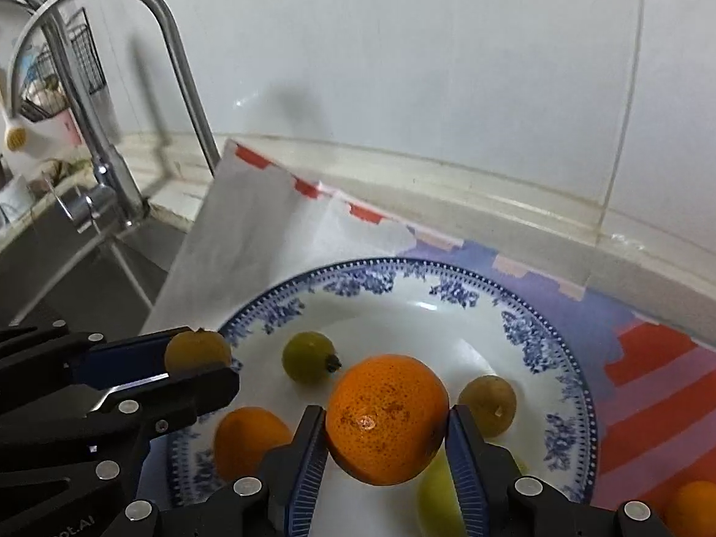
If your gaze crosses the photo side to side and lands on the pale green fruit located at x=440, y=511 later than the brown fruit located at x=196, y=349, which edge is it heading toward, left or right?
right
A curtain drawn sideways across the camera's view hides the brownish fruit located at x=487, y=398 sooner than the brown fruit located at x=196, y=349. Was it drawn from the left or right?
right
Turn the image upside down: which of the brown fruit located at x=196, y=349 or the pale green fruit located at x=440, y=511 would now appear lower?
the brown fruit
